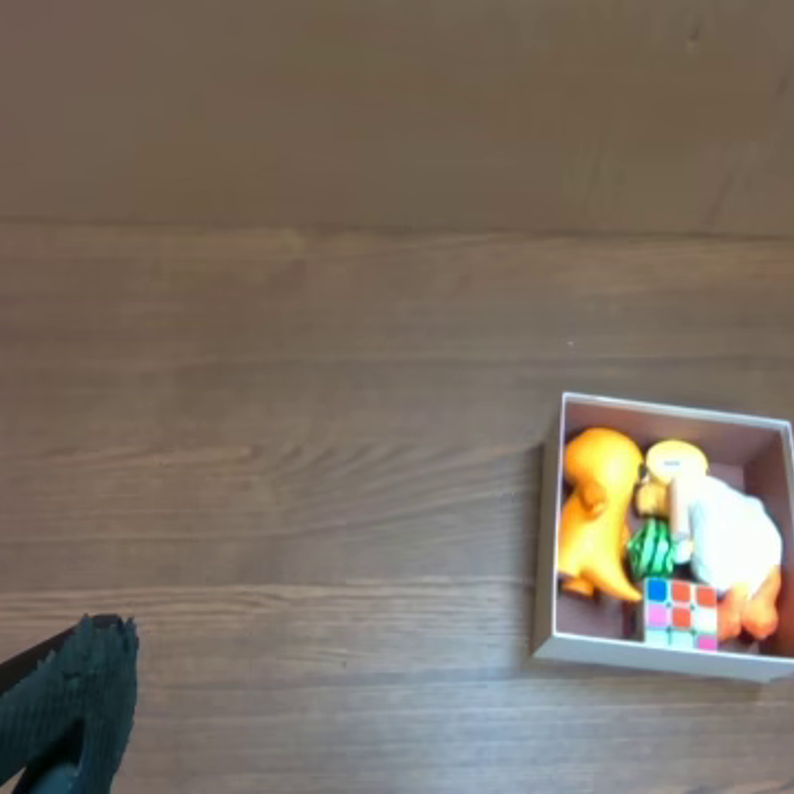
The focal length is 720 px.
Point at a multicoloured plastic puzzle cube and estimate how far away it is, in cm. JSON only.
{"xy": [680, 603], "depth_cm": 53.8}
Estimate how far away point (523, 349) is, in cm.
70.6
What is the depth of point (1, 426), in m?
0.611
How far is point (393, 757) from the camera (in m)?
0.521
